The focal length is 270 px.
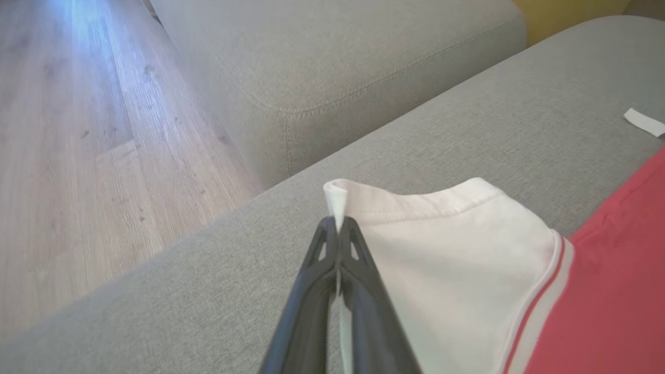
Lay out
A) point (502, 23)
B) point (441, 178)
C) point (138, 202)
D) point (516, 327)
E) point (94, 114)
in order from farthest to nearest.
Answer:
point (94, 114) > point (138, 202) > point (502, 23) > point (441, 178) > point (516, 327)

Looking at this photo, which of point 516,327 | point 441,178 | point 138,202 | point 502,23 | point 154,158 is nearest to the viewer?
point 516,327

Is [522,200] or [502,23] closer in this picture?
[522,200]

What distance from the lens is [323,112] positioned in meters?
0.375

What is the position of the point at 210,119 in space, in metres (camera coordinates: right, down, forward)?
(-0.390, -0.214, 0.883)

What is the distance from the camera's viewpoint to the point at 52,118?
96.9 cm

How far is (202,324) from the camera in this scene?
0.179 metres

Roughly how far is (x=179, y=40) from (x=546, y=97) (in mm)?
744

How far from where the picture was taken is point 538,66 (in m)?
0.333

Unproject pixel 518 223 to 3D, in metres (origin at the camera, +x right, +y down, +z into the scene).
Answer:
(0.130, 0.025, 0.184)

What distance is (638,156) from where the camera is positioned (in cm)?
22.0

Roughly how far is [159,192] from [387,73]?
0.655 metres

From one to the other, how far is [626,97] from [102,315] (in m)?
0.528

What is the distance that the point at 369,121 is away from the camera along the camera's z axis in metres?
0.404

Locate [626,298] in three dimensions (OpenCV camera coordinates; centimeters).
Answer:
(18.0, 6.8, 15.0)

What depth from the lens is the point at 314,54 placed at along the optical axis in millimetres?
402

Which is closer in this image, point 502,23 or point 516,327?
point 516,327

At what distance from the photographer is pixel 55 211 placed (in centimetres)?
71.7

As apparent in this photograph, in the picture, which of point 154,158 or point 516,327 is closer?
point 516,327

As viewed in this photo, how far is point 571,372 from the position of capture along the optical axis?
0.441 feet

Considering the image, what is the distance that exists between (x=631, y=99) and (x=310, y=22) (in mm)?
425

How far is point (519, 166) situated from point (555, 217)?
5.2cm

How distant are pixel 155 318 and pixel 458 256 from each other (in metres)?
0.215
